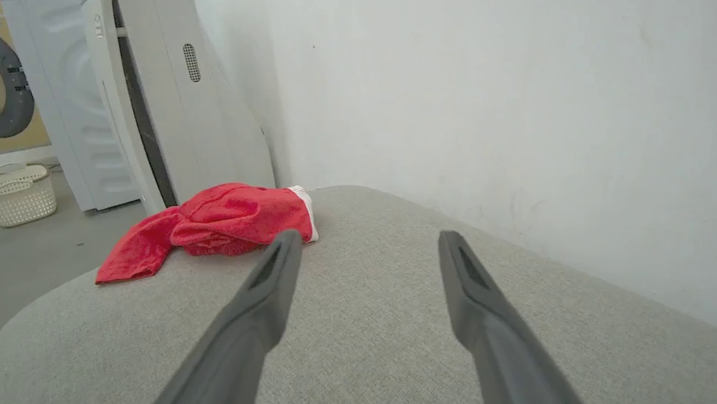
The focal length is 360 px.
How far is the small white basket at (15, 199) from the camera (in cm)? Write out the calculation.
Physical span: about 22.6 cm
Edge pixels: (6, 165), (23, 224)
Span in the image = sqrt((23 - 6)^2 + (224 - 165)^2) = 61 px
Distance = focal length * physical span / span in the image = 360 * 22.6 / 61 = 133.4 cm
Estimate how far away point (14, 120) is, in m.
1.449
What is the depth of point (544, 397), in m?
0.060
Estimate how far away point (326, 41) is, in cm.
78.1
